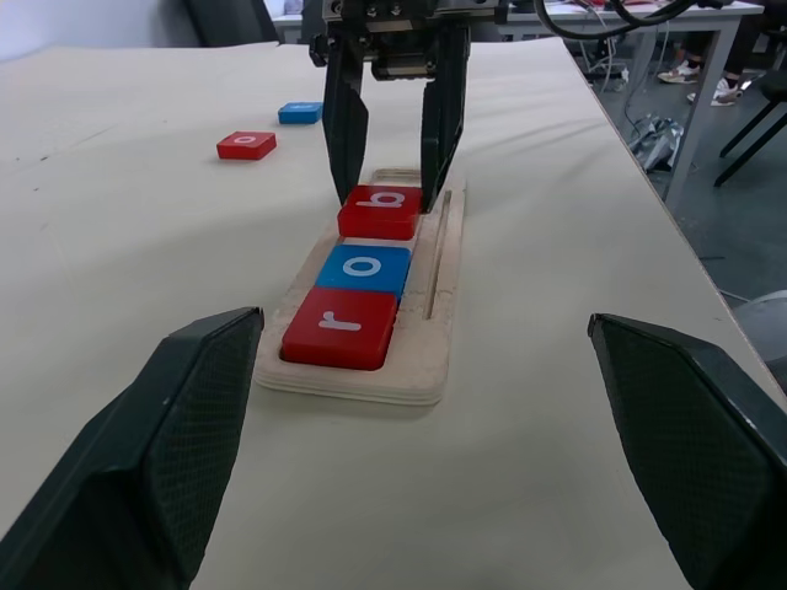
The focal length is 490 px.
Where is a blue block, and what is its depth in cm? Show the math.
Pixel: (353, 267)
Edges: (326, 261), (406, 274)
Span in pixels = sqrt((406 - 326)**2 + (274 - 261)**2) = 81 px
Real span ~ 3.1 cm
Depth = focal length * real span / span in pixels = 490 * 3.1 / 81 = 18.8 cm
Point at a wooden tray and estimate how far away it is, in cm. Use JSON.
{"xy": [411, 377], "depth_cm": 13.5}
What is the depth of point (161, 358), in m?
0.070
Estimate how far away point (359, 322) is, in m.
0.149
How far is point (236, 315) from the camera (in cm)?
9.0
